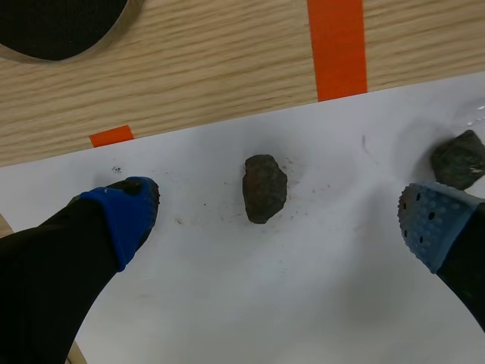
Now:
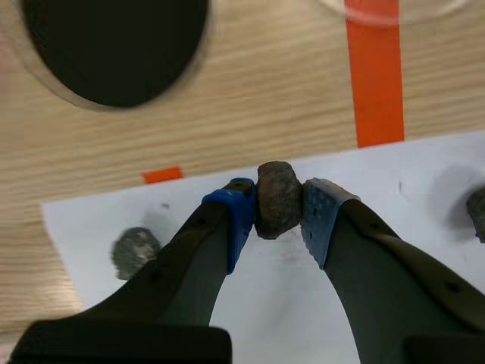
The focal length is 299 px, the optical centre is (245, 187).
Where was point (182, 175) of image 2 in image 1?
[132, 136]
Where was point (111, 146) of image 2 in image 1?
[50, 106]
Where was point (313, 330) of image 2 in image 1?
[279, 292]
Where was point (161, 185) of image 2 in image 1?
[109, 148]
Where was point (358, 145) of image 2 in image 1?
[318, 98]
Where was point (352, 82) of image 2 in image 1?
[310, 25]
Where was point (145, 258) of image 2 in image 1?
hidden
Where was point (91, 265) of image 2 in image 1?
hidden
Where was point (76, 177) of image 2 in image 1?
[15, 141]
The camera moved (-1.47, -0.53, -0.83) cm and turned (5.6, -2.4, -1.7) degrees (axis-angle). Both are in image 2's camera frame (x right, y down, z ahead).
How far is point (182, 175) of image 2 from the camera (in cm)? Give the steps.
Match in image 1: (132, 136)
Lens distortion: small
With the camera's turn undone = (132, 136) rotated by (-5.6, 2.4, 1.7) degrees = (148, 163)
Parallax in x = 148 - 182 = -34 px
Pixels from centre = 148 - 245 = -97 px
Depth = (focal length × move right - pixels from centre × move ahead) / parallax = (299 × (-1.47) - (-97) × (-0.83)) / (-34) = (-439.53 - 80.51) / (-34) = -520.04 / (-34) = 15.3 cm
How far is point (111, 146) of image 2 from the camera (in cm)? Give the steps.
Match in image 1: (50, 106)
Lens distortion: small
With the camera's turn undone = (50, 106) rotated by (-5.6, 2.4, 1.7) degrees = (73, 133)
Parallax in x = 73 - 111 = -38 px
Pixels from centre = 73 - 245 = -172 px
Depth = (focal length × move right - pixels from centre × move ahead) / parallax = (299 × (-1.47) - (-172) × (-0.83)) / (-38) = (-439.53 - 142.76) / (-38) = -582.29 / (-38) = 15.3 cm
